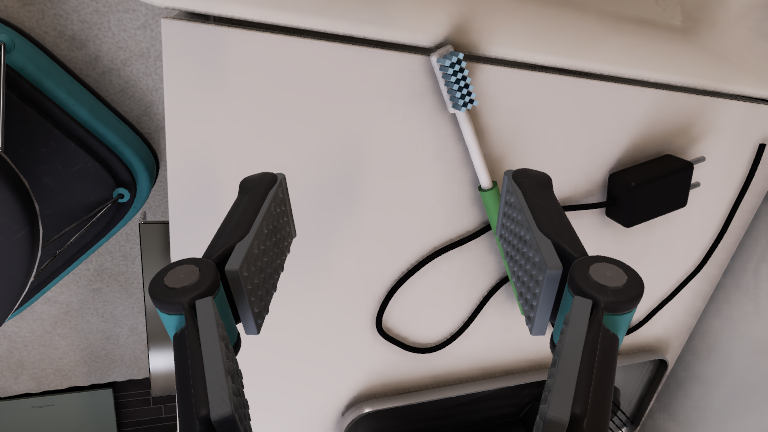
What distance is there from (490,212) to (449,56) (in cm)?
9.2

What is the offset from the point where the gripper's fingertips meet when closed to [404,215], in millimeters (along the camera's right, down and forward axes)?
(9, -2, 117)

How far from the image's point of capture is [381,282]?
0.884ft

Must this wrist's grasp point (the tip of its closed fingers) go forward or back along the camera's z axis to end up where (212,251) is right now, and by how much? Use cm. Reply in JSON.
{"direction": "back", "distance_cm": 2.7}

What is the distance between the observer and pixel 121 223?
85.9 centimetres

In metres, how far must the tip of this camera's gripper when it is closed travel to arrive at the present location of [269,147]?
0.10

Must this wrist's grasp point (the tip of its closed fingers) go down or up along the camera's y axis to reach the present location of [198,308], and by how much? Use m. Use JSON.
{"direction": "down", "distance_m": 0.018}

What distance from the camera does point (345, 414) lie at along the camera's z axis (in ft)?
1.00

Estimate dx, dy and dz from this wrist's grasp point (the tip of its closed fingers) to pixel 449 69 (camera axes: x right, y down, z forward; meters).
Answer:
(0.027, -0.069, 0.071)

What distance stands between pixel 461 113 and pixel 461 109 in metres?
0.01

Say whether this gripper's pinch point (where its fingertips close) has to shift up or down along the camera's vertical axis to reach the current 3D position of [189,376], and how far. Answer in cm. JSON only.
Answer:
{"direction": "down", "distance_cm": 3.0}

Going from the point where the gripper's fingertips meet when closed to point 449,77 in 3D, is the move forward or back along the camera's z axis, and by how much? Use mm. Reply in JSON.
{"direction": "forward", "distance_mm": 75}

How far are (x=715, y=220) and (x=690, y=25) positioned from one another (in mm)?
164

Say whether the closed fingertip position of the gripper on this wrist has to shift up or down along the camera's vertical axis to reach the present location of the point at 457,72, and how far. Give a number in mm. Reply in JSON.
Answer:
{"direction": "up", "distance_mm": 69}

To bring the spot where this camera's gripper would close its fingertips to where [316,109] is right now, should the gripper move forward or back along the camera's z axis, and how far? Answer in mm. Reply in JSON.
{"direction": "forward", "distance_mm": 76}

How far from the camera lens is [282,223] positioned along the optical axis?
0.450 ft

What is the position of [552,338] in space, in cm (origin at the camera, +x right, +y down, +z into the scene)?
(4.2, 3.0, 11.1)

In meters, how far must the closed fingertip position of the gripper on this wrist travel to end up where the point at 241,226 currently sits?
0.04

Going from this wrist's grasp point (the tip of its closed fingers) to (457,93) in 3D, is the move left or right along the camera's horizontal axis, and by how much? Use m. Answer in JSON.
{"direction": "right", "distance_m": 0.032}

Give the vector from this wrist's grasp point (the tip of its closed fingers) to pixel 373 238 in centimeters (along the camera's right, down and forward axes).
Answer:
(-0.9, 1.1, 11.7)
